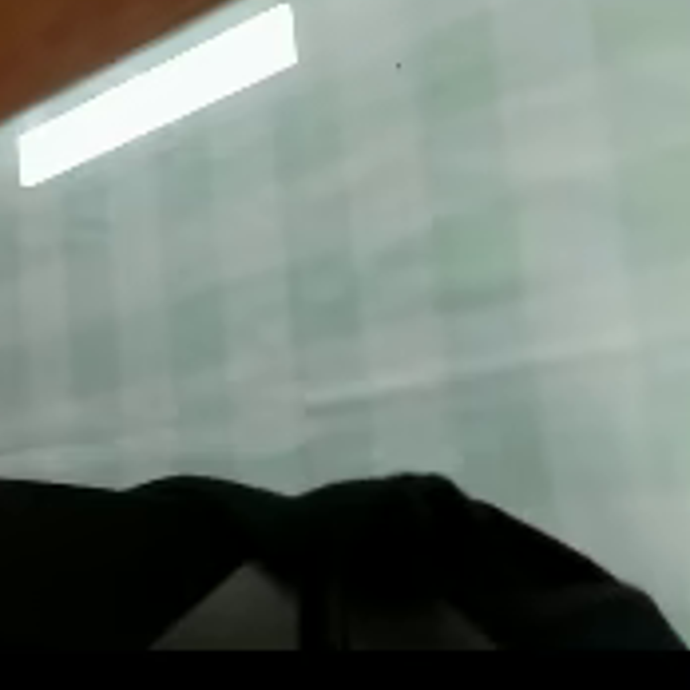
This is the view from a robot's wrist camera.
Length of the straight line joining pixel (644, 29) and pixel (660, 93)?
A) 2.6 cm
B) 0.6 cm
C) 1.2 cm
A
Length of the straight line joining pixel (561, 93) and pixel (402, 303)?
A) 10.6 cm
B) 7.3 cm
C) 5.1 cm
A
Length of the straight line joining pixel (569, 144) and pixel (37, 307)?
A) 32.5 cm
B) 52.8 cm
A
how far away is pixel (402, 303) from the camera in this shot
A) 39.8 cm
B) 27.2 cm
A
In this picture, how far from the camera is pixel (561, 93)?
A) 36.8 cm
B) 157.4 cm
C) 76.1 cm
A
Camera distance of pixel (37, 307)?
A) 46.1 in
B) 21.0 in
B
